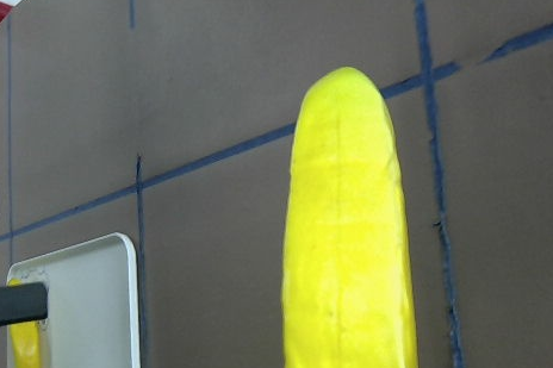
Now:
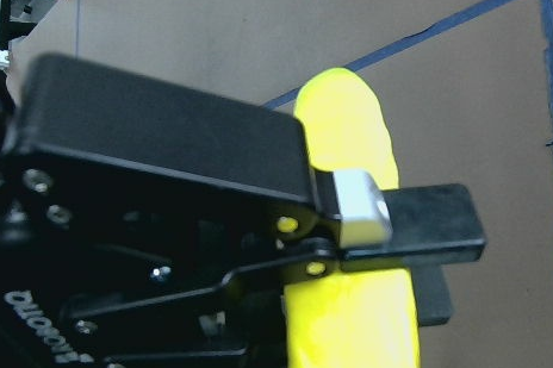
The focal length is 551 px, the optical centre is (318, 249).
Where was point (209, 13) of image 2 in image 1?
[137, 68]
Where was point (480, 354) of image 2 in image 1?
out of view
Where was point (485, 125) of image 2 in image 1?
hidden
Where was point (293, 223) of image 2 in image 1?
moved
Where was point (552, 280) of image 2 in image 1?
[441, 344]
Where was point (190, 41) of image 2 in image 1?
[120, 92]
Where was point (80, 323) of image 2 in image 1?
moved
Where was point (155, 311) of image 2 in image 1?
moved
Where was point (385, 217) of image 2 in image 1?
moved
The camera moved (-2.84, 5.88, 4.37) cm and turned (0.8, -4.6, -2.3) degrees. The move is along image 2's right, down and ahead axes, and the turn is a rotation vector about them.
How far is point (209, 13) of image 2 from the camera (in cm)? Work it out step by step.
Match in image 1: (137, 68)
Lens distortion: small
Corrected for the turn = (137, 68) rotated by (-0.8, 4.6, 2.3) degrees = (193, 74)
Shift in y = 74 − 13 = 61 px
Pixels from centre = 74 − 249 = -175 px
Depth = (focal length × move down − pixels from centre × move ahead) / shift = (551 × 5.88 − (-175) × 4.37) / 61 = (3239.88 − (-764.75)) / 61 = 4004.63 / 61 = 65.6 cm
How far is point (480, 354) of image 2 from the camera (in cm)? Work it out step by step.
Match in image 1: out of view, so can't triangulate
Depth ≈ 37.4 cm
